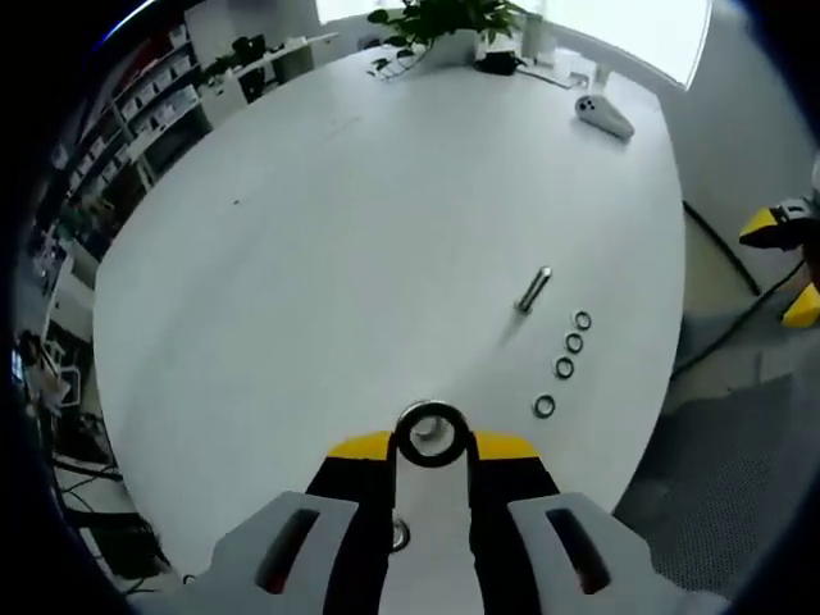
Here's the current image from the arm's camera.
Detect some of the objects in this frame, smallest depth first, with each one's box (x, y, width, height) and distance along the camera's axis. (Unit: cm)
black object: [393, 401, 77, 67], 13.0 cm
metal bolt: [514, 266, 37, 48], 21.6 cm
white game controller: [575, 95, 59, 46], 34.5 cm

